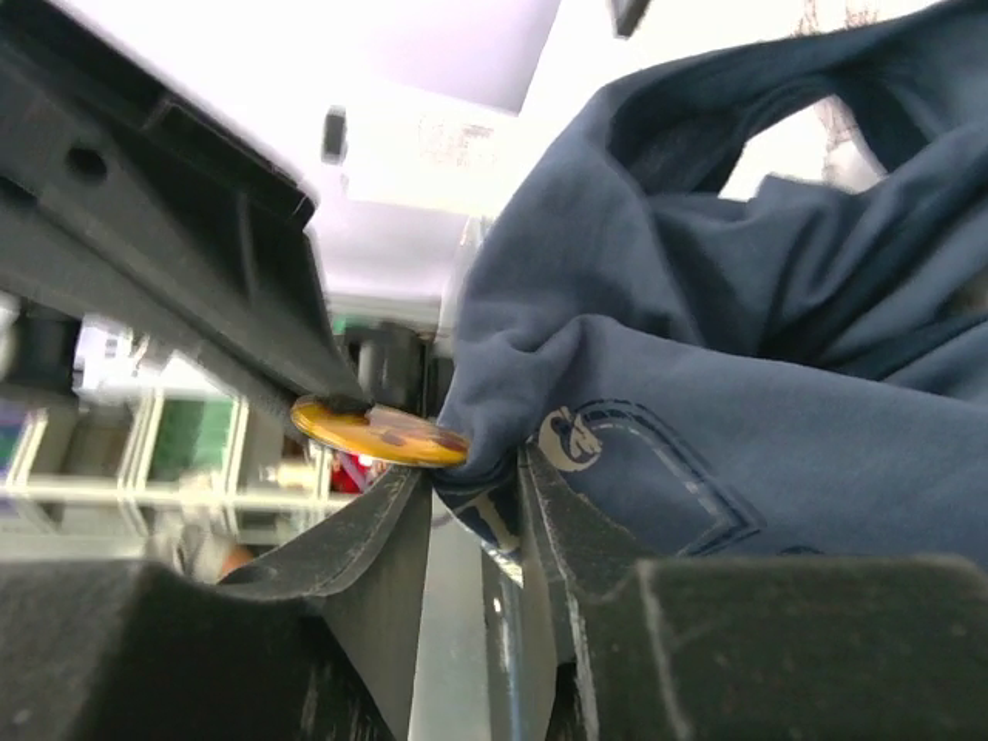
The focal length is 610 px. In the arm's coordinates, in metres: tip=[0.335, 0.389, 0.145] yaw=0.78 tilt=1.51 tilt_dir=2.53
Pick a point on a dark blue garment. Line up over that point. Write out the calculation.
Dark blue garment: pixel (752, 377)
Spot straight below the gripper: (473, 453)
Error right in the picture: about 0.043 m
Error up in the picture: about 0.007 m
Picture right, in the arm's axes = (cos(yaw), sin(yaw)) = (cos(0.78), sin(0.78)) = (0.711, 0.703)
Picture up, in the arm's axes = (-sin(yaw), cos(yaw)) = (-0.703, 0.711)
Move = error right * picture right + error up * picture up = 0.043 * (0.711, 0.703) + 0.007 * (-0.703, 0.711) = (0.026, 0.035) m
New position = tip + move = (0.335, 0.389) + (0.026, 0.035) = (0.361, 0.424) m
Length of the move = sqrt(0.026^2 + 0.035^2) = 0.044 m
Already lined up (within 0.02 m)? 0.044 >= 0.02, so no
